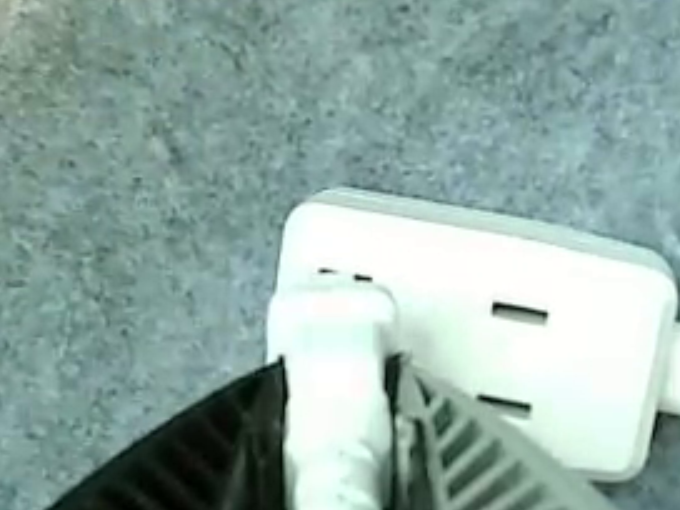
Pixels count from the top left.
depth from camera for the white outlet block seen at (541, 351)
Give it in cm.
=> 16.1 centimeters.
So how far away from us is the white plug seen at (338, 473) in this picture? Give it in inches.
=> Around 4.8 inches.
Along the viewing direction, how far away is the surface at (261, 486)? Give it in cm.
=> That's 12.7 centimeters.
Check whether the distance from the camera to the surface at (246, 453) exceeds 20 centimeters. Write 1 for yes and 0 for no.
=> 0
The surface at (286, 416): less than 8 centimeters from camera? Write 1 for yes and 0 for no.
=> 0
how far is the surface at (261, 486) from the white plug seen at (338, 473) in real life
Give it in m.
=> 0.010 meters
